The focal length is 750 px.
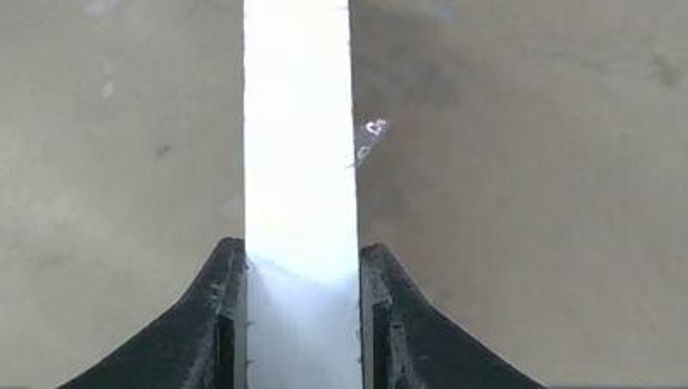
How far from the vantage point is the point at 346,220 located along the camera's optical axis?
5.42 inches

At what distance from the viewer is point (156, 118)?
469 mm

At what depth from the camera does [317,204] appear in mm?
138

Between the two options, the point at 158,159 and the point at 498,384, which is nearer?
the point at 498,384

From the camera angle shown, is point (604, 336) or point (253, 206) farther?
point (604, 336)

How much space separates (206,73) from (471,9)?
18.4 cm

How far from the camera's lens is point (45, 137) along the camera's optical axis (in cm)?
45.9

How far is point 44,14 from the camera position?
1.549ft

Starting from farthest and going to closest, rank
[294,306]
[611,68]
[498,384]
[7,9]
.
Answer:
[611,68] > [7,9] > [294,306] > [498,384]

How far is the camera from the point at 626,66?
1.704 ft

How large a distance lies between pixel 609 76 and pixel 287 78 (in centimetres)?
42.4

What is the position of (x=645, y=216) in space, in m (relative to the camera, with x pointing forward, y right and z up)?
(0.501, 0.198, -0.015)

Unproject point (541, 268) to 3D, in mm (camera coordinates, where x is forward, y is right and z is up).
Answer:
(485, 126, -47)

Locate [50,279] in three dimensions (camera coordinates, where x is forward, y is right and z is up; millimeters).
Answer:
(437, -173, -50)

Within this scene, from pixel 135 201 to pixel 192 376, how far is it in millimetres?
387

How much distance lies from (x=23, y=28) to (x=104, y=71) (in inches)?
2.34

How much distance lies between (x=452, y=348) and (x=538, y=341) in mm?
406

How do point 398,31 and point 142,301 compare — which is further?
point 398,31

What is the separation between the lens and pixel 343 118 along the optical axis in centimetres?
14.1

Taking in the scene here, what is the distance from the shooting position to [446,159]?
49.0cm

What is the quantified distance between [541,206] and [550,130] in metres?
0.05

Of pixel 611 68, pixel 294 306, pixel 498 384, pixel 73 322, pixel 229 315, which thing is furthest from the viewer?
pixel 611 68

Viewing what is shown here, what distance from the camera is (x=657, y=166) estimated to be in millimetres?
509
